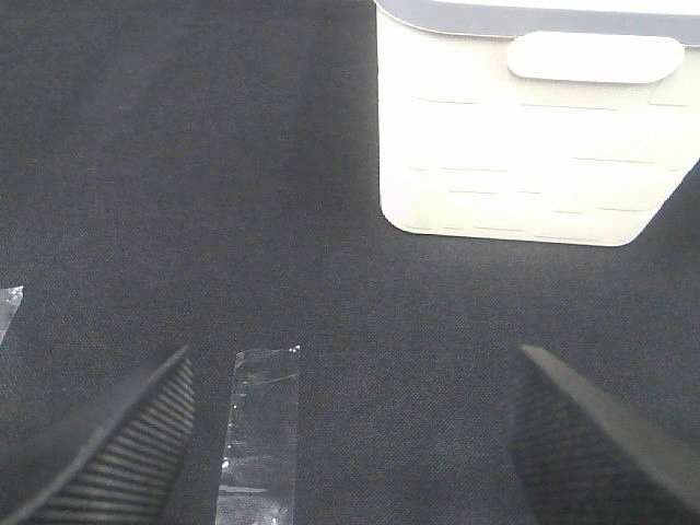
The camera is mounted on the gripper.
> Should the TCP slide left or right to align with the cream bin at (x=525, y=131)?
To grasp the cream bin at (x=525, y=131), the jaws have to slide right.
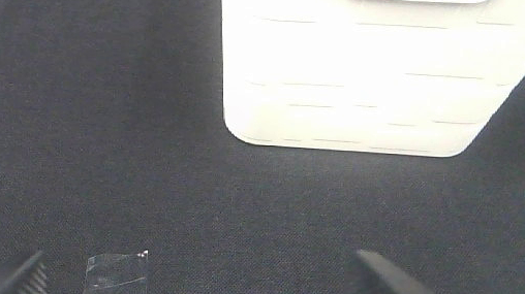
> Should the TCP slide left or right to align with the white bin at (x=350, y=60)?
To grasp the white bin at (x=350, y=60), the jaws have to slide right.
